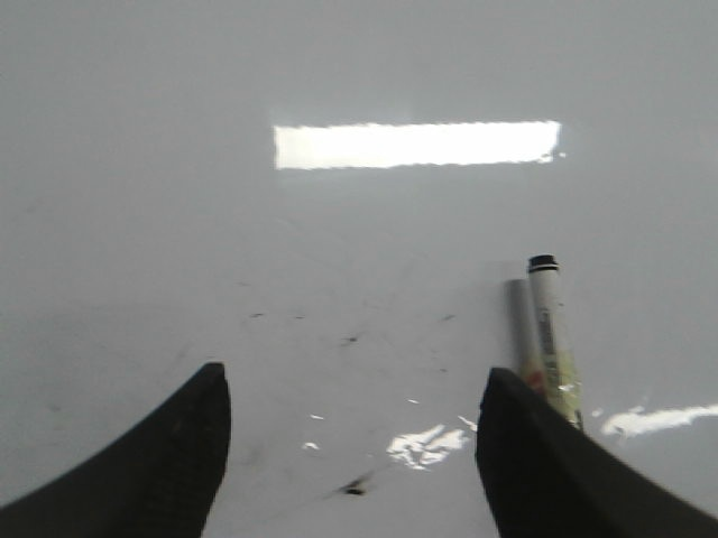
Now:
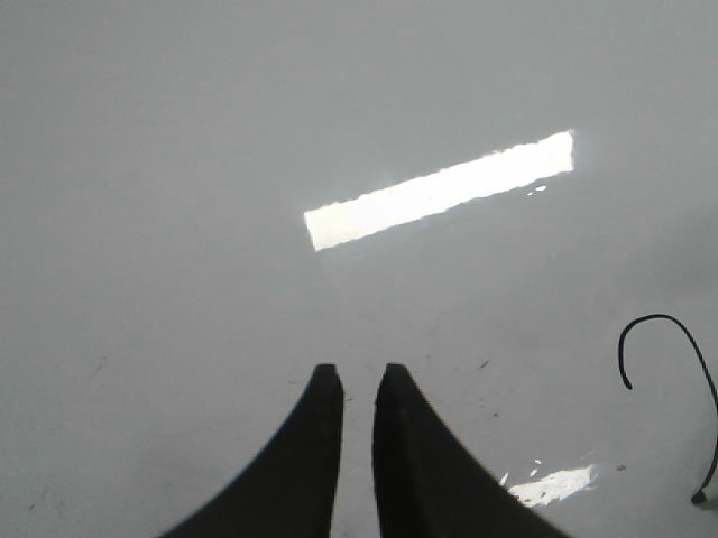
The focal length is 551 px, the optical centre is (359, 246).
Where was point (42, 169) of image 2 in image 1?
out of view
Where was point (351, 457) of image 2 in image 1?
[287, 376]
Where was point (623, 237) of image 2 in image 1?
[617, 228]
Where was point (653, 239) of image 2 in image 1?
[645, 238]
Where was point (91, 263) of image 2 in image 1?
[45, 93]
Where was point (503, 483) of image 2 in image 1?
[433, 438]
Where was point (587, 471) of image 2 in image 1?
hidden
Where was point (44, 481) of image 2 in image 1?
out of view
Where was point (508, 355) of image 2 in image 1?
[473, 315]
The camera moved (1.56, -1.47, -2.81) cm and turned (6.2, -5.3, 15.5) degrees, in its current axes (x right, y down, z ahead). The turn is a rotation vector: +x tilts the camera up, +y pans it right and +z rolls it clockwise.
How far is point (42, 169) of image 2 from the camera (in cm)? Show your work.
Match in image 1: out of view, so can't triangulate
Estimated depth ≈ 35.6 cm
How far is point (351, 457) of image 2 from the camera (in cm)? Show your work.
Match in image 1: (287, 376)
Lens distortion: small
Without the rotation = (287, 376) rotated by (-6.2, 5.3, -15.5) degrees = (383, 448)
Parallax in x = 383 - 351 = 32 px
Pixels from centre = 383 - 359 = 24 px
Depth = (focal length × move right - pixels from centre × move ahead) / parallax = (551 × 1.56 - 24 × (-2.81)) / 32 = (859.56 - (-67.44)) / 32 = 927 / 32 = 29.0 cm
